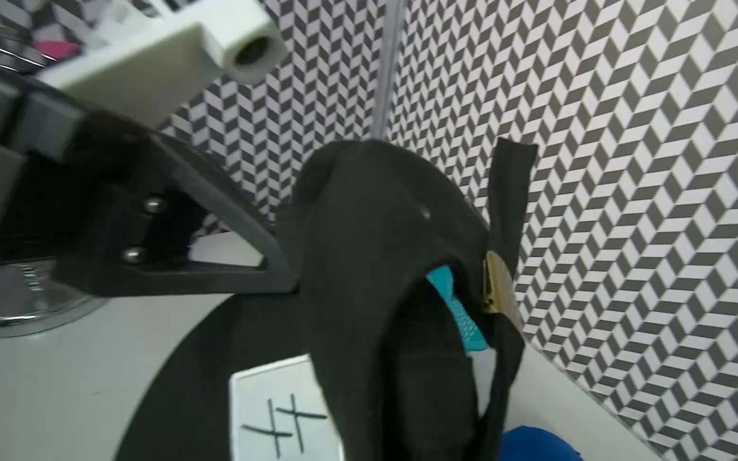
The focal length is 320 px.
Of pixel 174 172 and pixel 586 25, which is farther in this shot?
pixel 586 25

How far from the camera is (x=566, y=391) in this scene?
1.598ft

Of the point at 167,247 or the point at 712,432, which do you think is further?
the point at 712,432

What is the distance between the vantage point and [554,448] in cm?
31.1

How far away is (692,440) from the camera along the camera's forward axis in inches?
14.49

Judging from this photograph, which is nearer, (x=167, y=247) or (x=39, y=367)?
(x=167, y=247)

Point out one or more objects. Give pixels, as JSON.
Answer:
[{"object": "crown", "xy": [379, 236]}, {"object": "brass buckle", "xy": [498, 285]}]

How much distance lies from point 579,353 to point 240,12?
58.9cm

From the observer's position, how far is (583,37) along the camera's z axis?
0.398 m

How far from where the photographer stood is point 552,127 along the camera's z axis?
45.3cm

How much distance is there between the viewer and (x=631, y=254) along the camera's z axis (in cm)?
39.4

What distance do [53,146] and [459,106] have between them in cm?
58.0

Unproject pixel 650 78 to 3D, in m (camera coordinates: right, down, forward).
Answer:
(0.346, -0.176, 0.346)

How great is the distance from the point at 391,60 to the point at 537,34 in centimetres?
34.5

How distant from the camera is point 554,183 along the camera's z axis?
18.34 inches

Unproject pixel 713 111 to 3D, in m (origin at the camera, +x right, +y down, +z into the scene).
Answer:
(0.386, -0.126, 0.305)

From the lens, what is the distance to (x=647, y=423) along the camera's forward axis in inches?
16.14

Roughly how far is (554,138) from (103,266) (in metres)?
0.520
